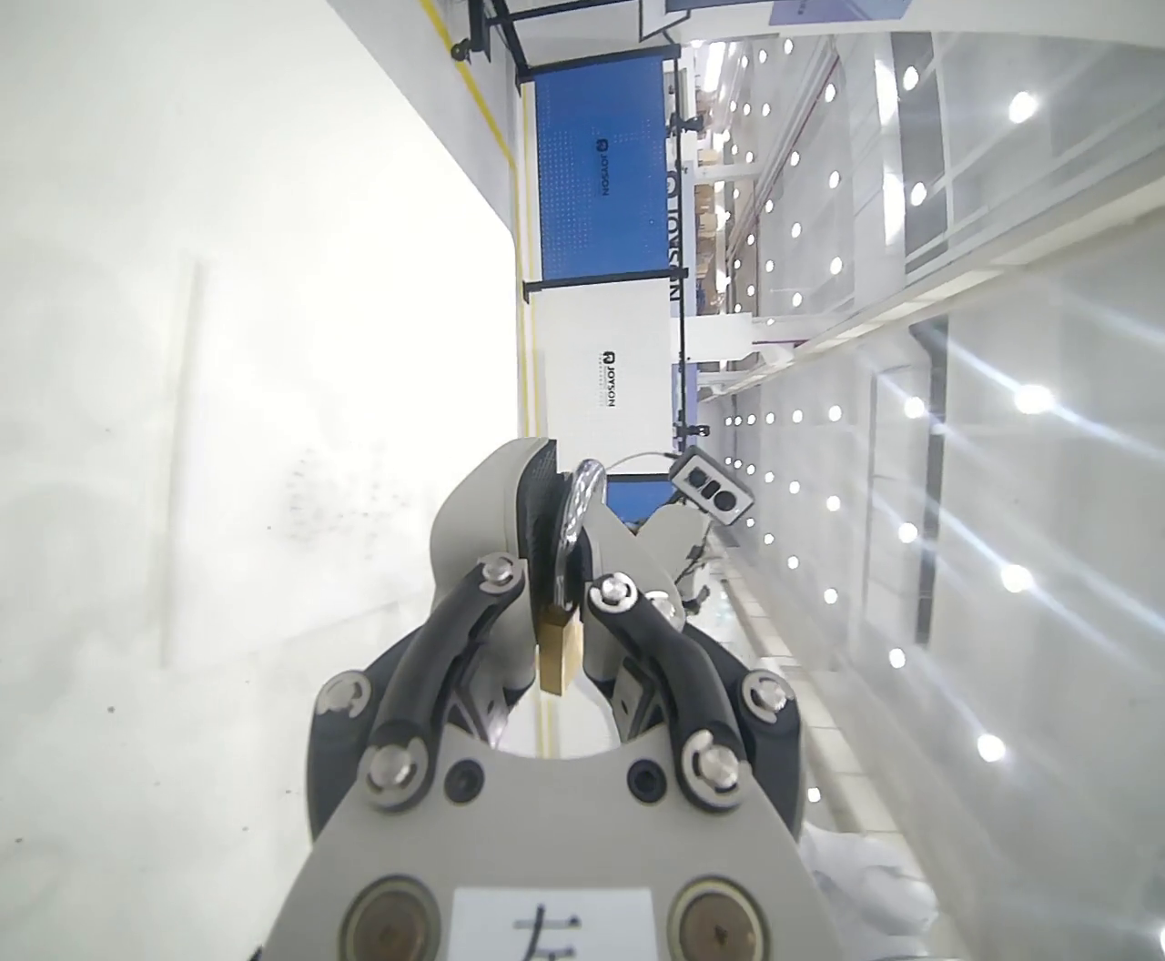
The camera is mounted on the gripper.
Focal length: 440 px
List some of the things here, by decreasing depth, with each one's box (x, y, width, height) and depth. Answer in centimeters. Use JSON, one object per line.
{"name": "white partition panel", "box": [670, 313, 108, 50], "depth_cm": 594.5}
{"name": "white partition panel", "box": [532, 279, 143, 189], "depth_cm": 314.2}
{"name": "blue partition panel", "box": [606, 474, 69, 50], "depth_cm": 312.4}
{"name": "blue partition panel", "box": [535, 57, 134, 223], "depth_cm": 287.5}

